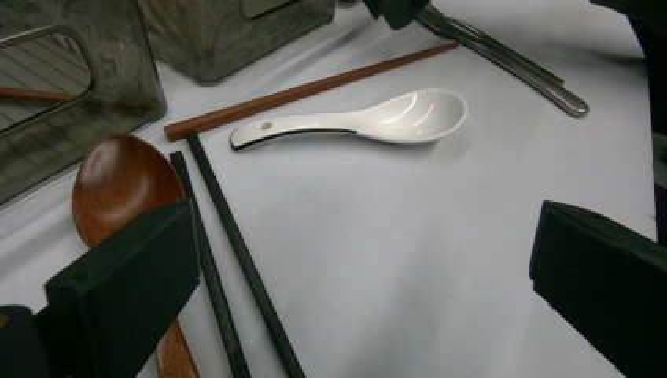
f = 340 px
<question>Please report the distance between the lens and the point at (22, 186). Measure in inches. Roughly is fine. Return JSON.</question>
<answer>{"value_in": 6}</answer>
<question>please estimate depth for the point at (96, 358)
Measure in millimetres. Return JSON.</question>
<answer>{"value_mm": 51}</answer>
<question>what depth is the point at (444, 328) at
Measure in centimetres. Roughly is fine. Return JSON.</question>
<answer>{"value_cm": 14}</answer>
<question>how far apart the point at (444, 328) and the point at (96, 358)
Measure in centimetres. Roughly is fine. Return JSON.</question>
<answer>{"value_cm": 12}</answer>
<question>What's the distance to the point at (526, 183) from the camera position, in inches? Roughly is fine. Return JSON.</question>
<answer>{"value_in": 8}</answer>
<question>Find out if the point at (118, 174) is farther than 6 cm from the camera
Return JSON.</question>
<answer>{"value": true}</answer>
